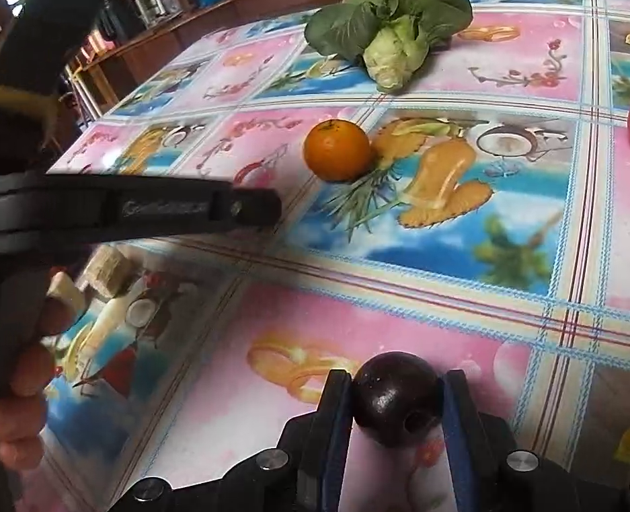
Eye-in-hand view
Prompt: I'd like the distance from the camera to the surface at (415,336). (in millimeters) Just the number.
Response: 141

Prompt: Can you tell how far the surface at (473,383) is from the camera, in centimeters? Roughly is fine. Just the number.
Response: 12

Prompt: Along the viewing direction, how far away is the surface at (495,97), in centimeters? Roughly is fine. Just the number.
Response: 22

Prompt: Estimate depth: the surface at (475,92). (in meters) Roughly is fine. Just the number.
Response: 0.23

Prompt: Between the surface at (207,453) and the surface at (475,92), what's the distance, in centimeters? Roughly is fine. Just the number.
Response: 25

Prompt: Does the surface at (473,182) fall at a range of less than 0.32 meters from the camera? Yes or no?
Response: Yes.

